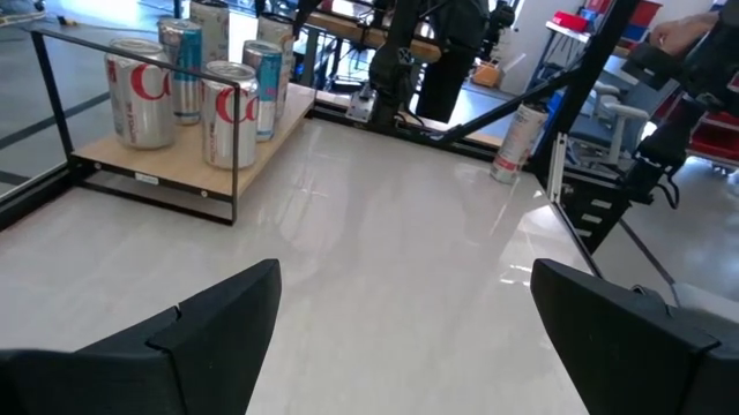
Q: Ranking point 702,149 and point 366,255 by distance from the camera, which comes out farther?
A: point 702,149
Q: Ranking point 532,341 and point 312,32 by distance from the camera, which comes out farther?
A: point 312,32
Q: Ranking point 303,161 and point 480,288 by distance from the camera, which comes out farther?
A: point 303,161
